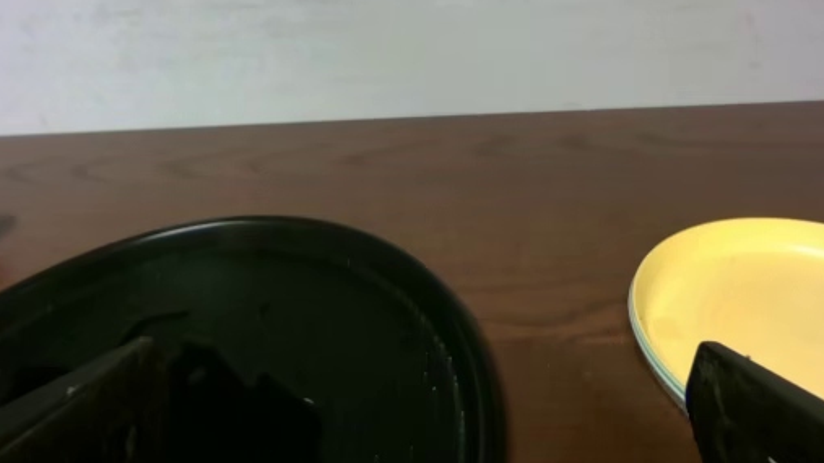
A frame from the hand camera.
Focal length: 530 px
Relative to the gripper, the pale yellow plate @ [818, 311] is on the right.
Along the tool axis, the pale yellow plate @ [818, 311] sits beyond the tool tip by 7.1 inches.
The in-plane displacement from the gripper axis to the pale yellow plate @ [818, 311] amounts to 9.1 inches to the right and 4.7 inches down.
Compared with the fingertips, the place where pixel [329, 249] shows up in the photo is higher.
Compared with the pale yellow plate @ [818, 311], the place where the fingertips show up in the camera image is lower.
